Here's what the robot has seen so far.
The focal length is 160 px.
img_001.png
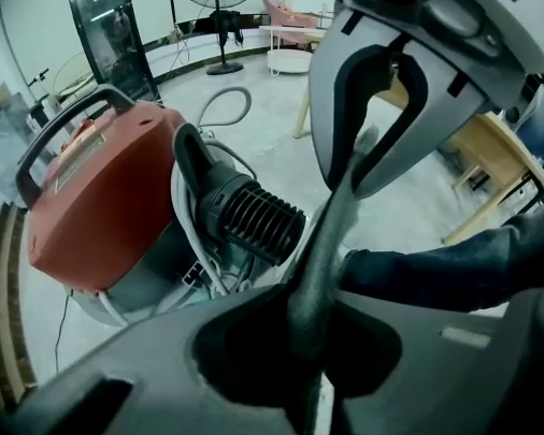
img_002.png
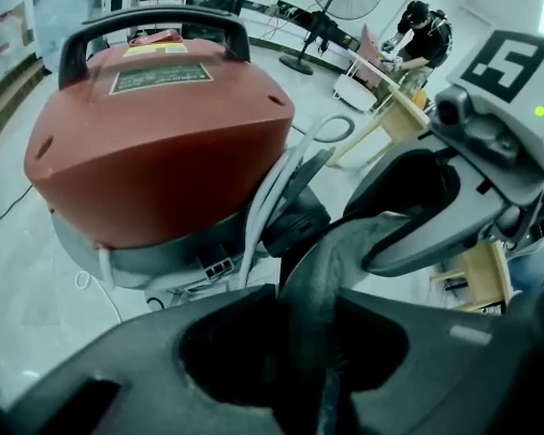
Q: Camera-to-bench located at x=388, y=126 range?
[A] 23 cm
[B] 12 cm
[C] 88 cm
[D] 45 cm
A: D
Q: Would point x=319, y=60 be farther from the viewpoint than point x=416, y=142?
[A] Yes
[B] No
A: A
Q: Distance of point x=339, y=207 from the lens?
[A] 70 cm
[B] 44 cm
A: A
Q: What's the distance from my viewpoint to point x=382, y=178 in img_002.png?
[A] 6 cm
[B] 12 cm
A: B
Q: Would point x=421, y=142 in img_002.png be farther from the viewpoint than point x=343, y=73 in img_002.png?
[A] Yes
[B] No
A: B
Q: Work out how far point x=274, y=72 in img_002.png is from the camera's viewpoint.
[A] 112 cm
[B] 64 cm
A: A
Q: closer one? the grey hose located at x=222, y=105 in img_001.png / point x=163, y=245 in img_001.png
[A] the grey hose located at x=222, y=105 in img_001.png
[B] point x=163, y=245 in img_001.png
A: B
